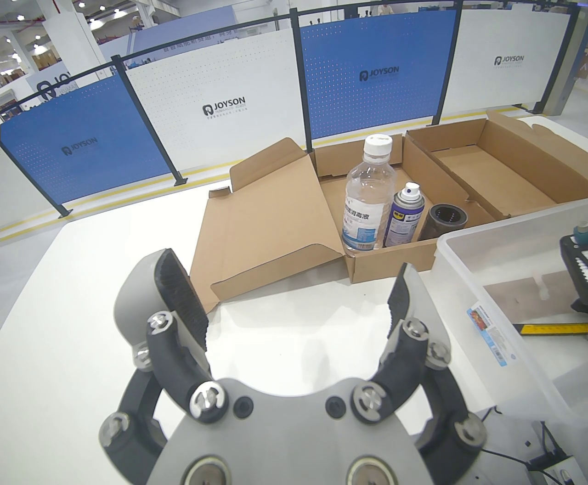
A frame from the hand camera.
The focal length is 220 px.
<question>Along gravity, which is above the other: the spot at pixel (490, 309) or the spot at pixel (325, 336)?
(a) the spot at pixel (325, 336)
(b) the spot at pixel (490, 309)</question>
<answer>(b) the spot at pixel (490, 309)</answer>
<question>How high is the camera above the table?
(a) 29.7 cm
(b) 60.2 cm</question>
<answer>(a) 29.7 cm</answer>
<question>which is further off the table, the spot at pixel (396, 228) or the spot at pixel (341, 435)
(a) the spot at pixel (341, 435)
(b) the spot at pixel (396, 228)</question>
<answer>(a) the spot at pixel (341, 435)</answer>
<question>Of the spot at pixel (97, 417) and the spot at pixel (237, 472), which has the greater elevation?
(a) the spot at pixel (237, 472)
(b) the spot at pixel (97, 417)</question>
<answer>(a) the spot at pixel (237, 472)</answer>
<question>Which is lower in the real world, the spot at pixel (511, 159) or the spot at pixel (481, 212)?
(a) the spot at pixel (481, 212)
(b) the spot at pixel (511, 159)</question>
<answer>(b) the spot at pixel (511, 159)</answer>
